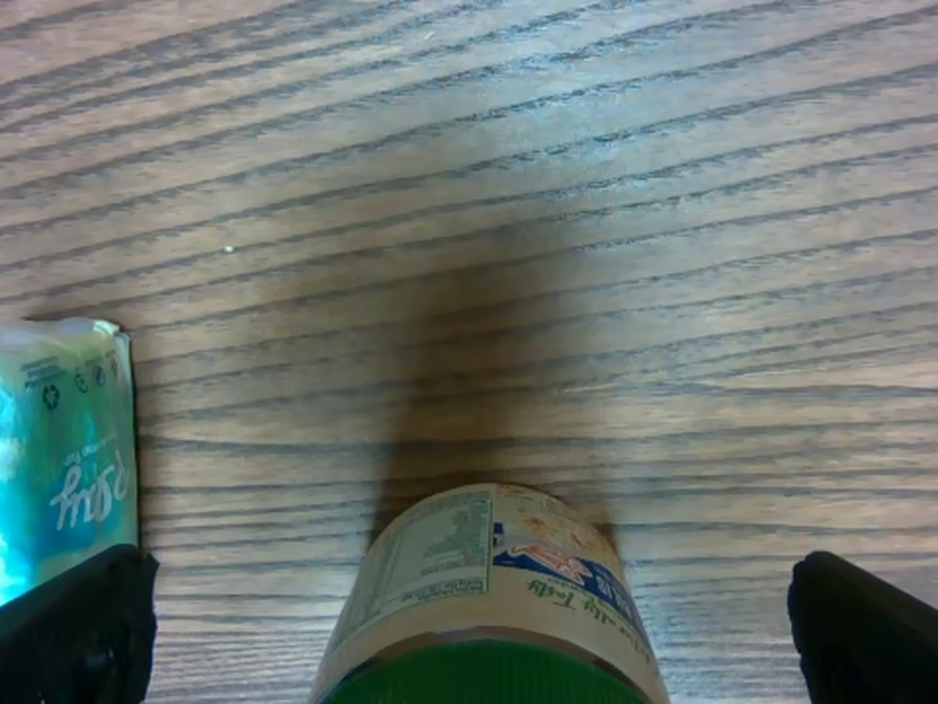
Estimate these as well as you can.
Aim at the teal packet at (0, 401) image vertical direction - up
fingers to the teal packet at (0, 401) forward along the tool axis - 2.0 cm
the teal packet at (0, 401) lateral offset from jaws - left: 8.2 cm
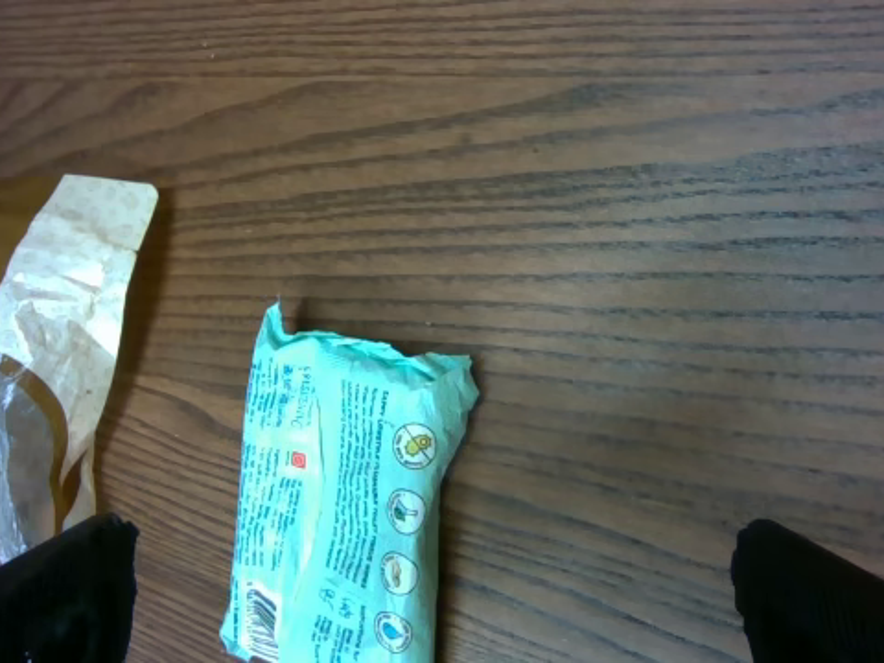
Aim at the barcode at (260, 608) image vertical direction - down
fingers to the green packet at (354, 420) forward along the tool axis - 7.6 cm
the barcode at (260, 608) lateral offset from jaws - left: 6.1 cm
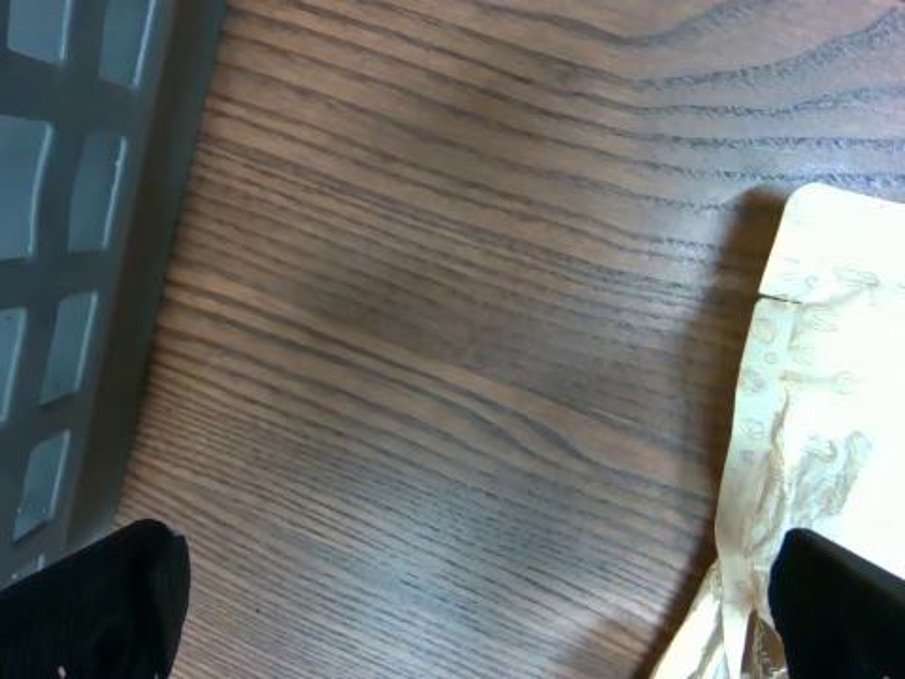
fingers to the snack bag at (902, 446) forward along the tool axis - 2.9 cm
the snack bag at (902, 446) lateral offset from jaws - right: 8.7 cm
